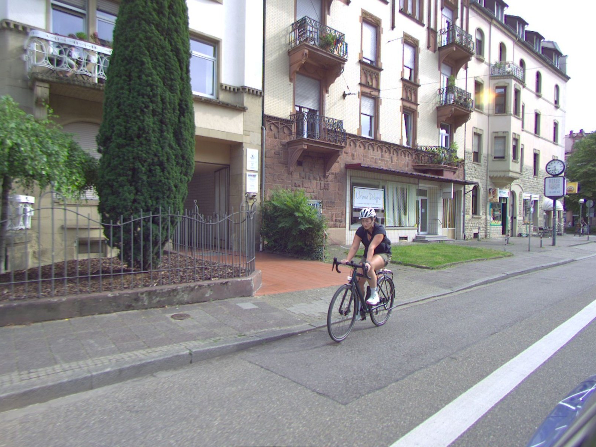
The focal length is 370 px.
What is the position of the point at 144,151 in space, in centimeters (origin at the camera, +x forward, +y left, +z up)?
(578, 246, 111)

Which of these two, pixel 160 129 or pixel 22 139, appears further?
pixel 160 129

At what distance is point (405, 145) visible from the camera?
2020 cm

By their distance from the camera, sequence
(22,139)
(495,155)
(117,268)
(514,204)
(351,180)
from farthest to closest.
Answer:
(514,204)
(495,155)
(351,180)
(117,268)
(22,139)

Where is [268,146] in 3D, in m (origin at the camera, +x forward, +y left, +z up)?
(14.33, 1.15, 2.90)

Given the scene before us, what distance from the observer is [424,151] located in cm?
2148

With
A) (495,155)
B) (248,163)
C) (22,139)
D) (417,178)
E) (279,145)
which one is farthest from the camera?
(495,155)

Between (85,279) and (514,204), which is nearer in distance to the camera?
(85,279)

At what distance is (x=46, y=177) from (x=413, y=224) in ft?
61.8

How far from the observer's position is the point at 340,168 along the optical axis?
17.0m

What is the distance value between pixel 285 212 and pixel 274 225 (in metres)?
0.98

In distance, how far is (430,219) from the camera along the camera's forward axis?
2319 cm

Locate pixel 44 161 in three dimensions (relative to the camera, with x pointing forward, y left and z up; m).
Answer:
(4.93, 3.54, 0.83)

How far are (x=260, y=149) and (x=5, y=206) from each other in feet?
27.8

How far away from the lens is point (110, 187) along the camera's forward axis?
5.78 m

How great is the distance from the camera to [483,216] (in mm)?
26491

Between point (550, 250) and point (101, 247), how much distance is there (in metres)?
21.2

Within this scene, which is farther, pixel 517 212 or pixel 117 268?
pixel 517 212

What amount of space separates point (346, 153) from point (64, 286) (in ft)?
45.4

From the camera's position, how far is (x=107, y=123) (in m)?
5.83

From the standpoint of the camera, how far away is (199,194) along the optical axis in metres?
17.1

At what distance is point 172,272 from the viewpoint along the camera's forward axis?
6635 millimetres

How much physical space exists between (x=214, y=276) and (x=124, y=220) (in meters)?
1.75
